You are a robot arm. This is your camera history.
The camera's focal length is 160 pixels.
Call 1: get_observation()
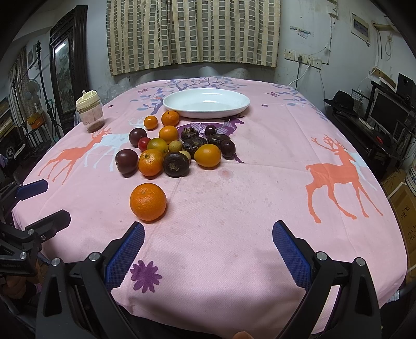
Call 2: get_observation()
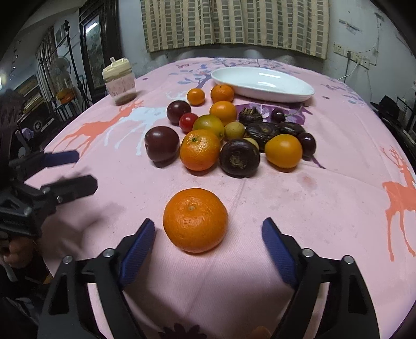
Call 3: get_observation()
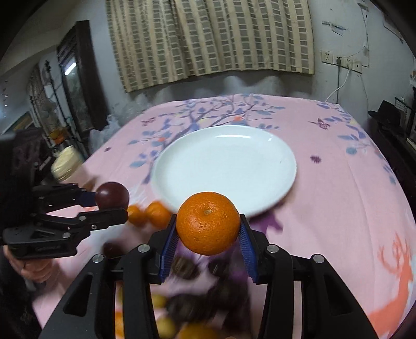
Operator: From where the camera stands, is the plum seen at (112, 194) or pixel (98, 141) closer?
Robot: the plum seen at (112, 194)
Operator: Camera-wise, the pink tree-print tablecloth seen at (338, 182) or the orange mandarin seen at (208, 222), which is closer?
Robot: the orange mandarin
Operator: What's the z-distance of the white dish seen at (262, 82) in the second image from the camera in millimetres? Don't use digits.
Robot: three hundred fifty-nine millimetres
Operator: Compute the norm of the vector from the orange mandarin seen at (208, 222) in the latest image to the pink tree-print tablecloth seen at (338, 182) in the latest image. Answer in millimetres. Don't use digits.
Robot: two hundred fifty-nine millimetres
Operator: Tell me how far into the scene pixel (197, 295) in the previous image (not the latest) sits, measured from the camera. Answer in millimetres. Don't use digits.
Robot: eighty-four millimetres
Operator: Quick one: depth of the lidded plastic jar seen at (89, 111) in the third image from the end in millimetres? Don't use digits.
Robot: three hundred forty-eight millimetres
